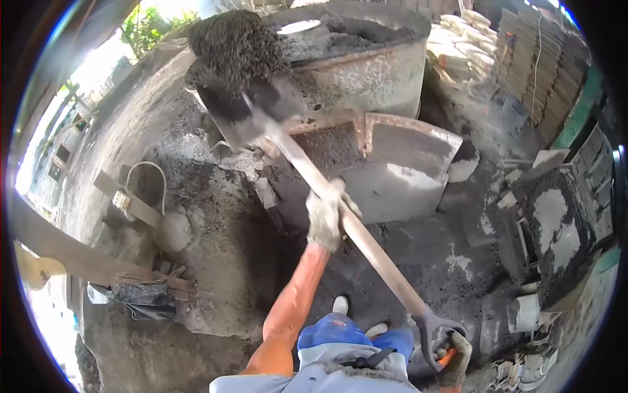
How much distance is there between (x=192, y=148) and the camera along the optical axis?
2.853 feet

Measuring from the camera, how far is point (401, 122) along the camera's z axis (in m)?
0.702

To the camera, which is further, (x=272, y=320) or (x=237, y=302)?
(x=237, y=302)

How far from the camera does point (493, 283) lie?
3.370 feet

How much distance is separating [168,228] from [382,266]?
3.147 ft

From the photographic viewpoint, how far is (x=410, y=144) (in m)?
0.803

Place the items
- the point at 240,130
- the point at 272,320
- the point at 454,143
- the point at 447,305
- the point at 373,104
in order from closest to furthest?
the point at 272,320 < the point at 240,130 < the point at 454,143 < the point at 373,104 < the point at 447,305

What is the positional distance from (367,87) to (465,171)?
0.956 meters

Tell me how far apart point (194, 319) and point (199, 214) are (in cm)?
53.3

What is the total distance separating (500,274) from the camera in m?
1.020

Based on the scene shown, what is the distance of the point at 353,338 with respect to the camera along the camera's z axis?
0.552m

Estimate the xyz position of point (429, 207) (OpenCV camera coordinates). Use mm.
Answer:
(794, 68, 1298)

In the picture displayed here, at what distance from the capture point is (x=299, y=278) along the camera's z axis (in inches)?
13.98

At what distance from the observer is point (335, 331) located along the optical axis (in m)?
0.598

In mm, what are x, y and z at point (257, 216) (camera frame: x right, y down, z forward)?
(-398, 123, 1254)

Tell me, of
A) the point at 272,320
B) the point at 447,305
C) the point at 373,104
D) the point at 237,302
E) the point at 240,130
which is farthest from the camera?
the point at 447,305

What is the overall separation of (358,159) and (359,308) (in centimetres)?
97.7

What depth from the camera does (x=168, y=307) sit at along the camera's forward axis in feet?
1.797

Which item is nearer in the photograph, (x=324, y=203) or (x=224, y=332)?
(x=324, y=203)

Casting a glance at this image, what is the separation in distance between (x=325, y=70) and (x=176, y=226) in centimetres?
93.0

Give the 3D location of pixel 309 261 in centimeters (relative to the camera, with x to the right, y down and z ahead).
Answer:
(-1.9, 11.7, 36.1)

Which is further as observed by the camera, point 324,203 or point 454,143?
point 454,143

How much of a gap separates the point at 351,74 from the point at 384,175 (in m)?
0.616
